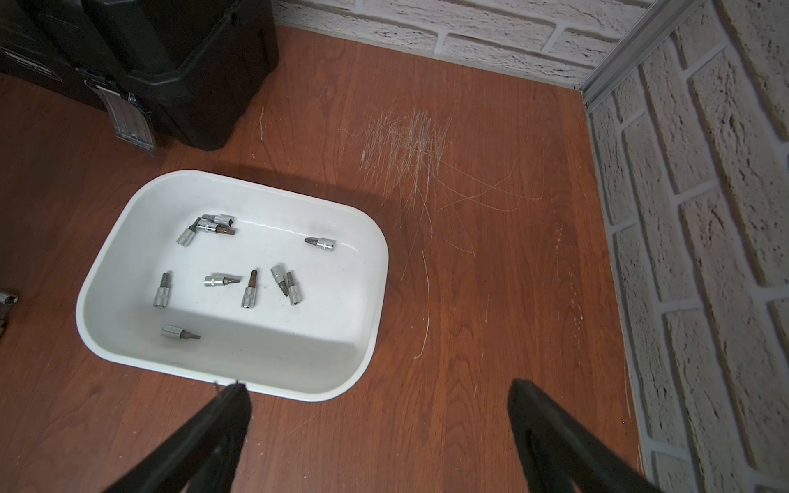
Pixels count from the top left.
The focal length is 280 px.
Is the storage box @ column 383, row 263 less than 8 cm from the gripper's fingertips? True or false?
false

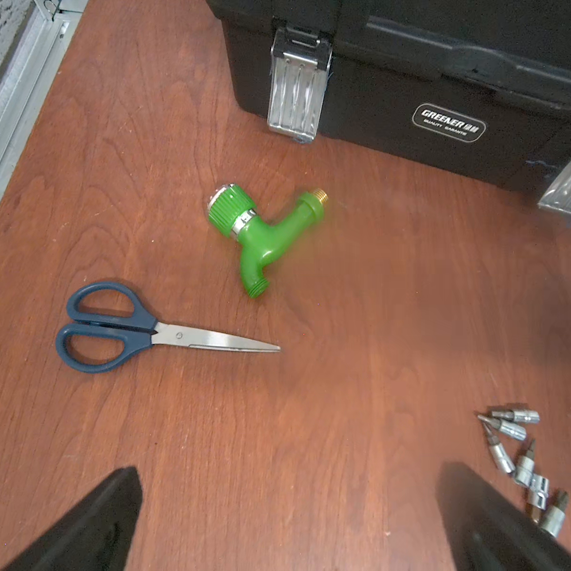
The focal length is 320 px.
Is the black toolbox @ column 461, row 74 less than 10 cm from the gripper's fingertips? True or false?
false

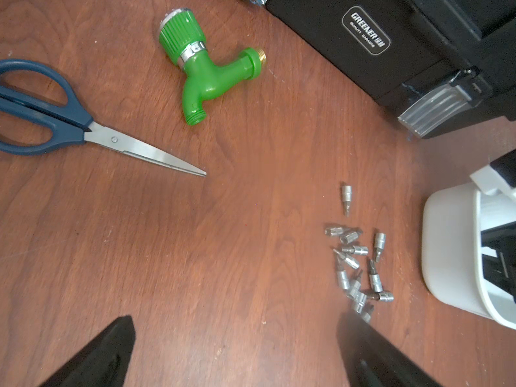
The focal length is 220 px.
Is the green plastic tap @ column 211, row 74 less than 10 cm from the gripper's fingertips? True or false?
false

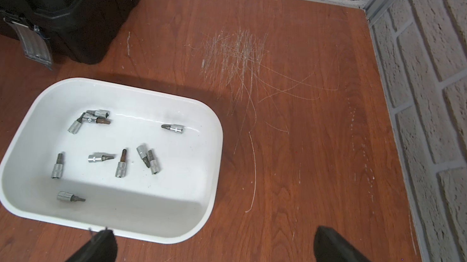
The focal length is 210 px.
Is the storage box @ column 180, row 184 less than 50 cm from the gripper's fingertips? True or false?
true

